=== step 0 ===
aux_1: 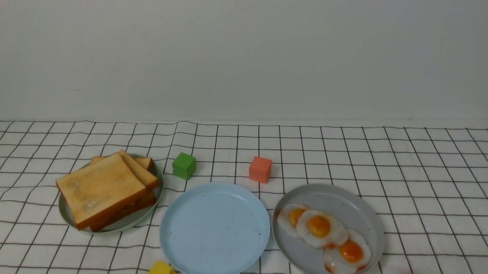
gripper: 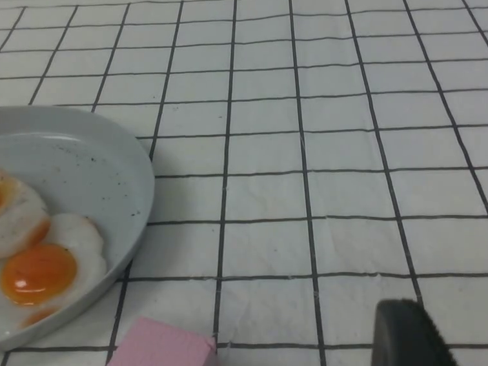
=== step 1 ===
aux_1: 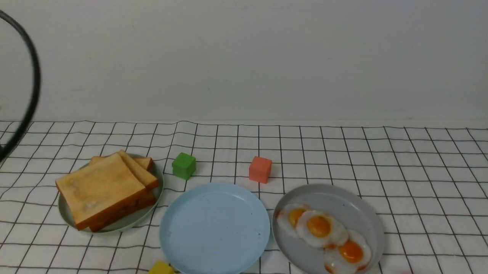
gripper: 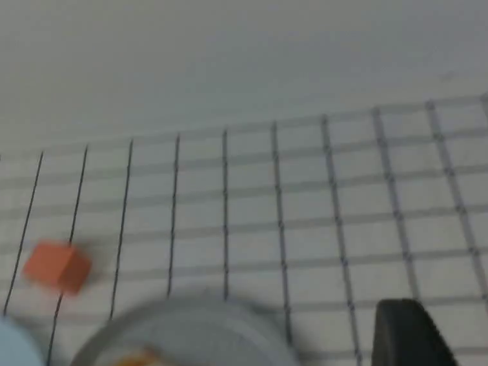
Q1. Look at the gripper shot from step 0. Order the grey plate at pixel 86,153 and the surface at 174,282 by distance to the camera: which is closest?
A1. surface at 174,282

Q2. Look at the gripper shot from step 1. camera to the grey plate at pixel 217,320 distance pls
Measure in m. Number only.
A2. 0.448

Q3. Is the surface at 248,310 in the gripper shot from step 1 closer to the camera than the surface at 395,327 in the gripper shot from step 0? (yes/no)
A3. No.

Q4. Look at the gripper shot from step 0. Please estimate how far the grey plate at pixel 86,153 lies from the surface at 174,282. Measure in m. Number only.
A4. 0.125

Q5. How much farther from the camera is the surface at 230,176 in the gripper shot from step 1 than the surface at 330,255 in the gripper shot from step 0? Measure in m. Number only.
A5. 0.228

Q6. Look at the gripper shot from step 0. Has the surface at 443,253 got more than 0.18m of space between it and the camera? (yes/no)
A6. Yes.

